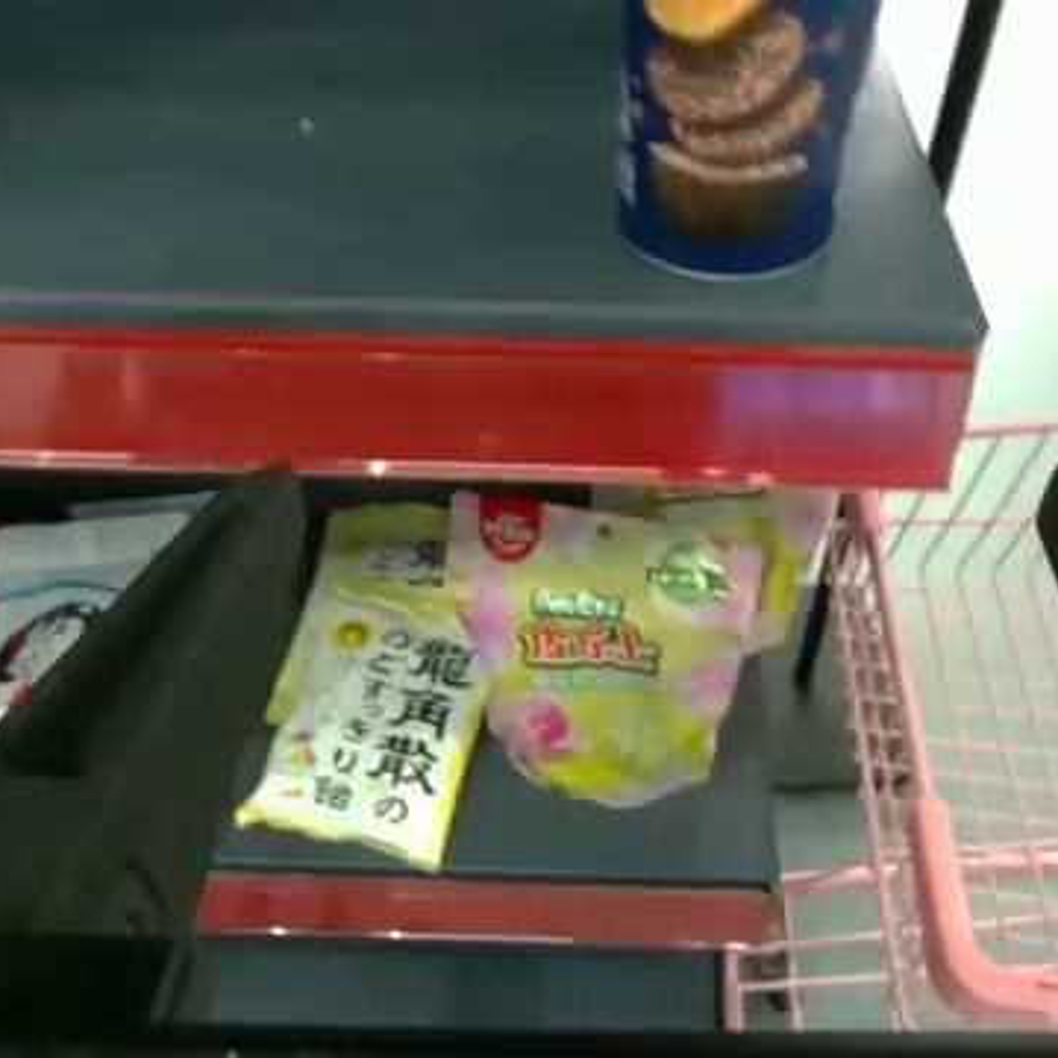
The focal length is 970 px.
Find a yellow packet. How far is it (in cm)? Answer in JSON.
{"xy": [606, 601], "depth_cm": 51.2}
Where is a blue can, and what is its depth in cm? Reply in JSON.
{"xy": [745, 69], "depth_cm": 22.4}
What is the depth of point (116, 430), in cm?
27.0
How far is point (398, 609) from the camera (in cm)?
66.8
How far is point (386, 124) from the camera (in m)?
0.334
